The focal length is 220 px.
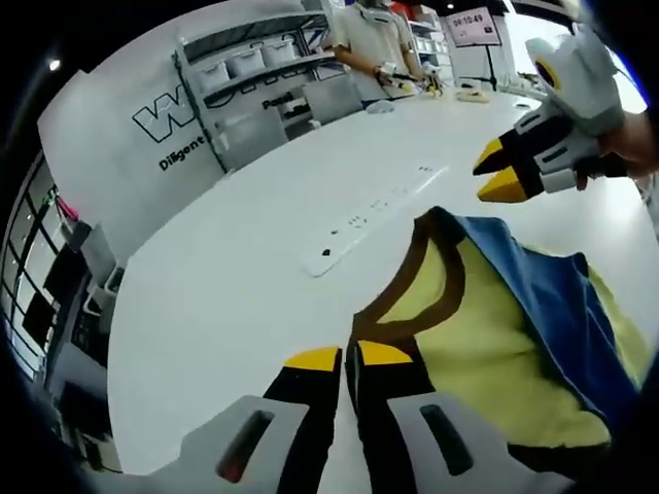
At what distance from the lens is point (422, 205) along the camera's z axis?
26.4 centimetres

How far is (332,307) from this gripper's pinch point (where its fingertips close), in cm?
7.2

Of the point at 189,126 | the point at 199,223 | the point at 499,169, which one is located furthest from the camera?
the point at 189,126

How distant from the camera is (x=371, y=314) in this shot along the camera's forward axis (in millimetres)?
176

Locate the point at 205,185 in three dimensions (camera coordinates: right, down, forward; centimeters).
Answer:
(-136.0, -63.6, 194.4)

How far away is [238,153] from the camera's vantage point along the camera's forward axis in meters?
1.449

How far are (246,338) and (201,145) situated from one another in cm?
231.1

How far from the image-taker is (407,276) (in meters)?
0.194

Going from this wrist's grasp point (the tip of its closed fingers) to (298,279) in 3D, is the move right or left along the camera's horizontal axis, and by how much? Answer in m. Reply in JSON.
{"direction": "left", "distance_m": 0.037}

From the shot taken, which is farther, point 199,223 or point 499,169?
point 199,223

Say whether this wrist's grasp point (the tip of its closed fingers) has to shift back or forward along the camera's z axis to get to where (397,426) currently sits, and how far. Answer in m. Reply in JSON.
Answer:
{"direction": "back", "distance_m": 0.082}

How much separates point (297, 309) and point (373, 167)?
290mm

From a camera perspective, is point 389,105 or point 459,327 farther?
point 389,105

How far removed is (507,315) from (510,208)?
16.1cm

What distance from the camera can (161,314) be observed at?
0.255 m

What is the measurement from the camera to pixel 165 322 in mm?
239

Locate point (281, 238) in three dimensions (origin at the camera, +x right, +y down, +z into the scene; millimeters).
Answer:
(-74, -11, 297)

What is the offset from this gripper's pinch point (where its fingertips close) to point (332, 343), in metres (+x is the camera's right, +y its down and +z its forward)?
(0.000, 0.031, 0.046)

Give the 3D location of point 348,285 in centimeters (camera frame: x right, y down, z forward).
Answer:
(1.3, 3.8, 20.9)

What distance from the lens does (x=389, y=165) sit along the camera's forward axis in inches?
14.53

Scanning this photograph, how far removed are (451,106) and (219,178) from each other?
2175mm

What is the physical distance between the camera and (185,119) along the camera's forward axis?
1.526 meters

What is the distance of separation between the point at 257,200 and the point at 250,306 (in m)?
0.261

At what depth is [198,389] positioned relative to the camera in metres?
0.156

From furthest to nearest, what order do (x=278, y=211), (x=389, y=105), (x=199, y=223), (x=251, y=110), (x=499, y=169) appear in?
1. (x=251, y=110)
2. (x=389, y=105)
3. (x=199, y=223)
4. (x=278, y=211)
5. (x=499, y=169)

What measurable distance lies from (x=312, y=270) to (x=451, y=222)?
154mm
